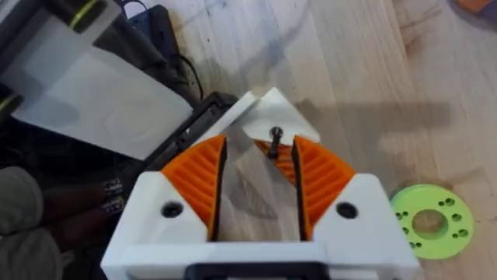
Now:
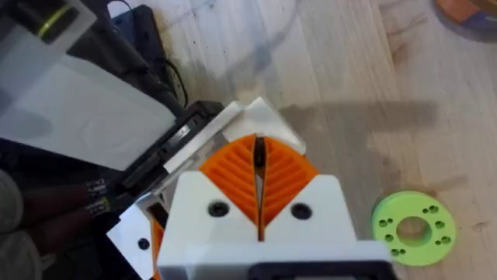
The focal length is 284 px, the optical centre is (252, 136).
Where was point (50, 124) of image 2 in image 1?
[78, 112]
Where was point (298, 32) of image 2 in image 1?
[310, 27]
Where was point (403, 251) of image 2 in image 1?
[419, 244]
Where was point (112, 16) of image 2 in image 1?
[128, 17]
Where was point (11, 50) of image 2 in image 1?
[45, 41]
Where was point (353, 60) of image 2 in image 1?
[366, 53]
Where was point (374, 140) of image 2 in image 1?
[388, 133]
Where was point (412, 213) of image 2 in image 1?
[428, 206]
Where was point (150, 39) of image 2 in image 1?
[165, 37]
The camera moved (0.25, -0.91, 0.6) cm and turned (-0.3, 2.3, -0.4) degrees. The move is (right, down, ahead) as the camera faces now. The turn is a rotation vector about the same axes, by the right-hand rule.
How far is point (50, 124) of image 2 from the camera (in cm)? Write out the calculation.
Same point in image 1: (78, 112)
Lens distortion: small
Without the rotation = (78, 112) rotated by (0.3, -2.3, 0.4) degrees = (62, 109)
Shift in y = 109 - 124 = -15 px
Pixels from centre = 109 - 136 = -27 px
Depth = (focal length × move down - pixels from centre × move ahead) / shift = (284 × (-0.91) - (-27) × 0.6) / (-15) = (-258.44 - (-16.2)) / (-15) = -242.24 / (-15) = 16.1 cm
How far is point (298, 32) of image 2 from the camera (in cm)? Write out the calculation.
Same point in image 1: (310, 27)
Lens distortion: small
Without the rotation = (310, 27) rotated by (0.3, -2.3, 0.4) degrees = (299, 26)
Shift in y = 26 - 32 = -6 px, too small to triangulate
Estimated depth ≈ 36.4 cm
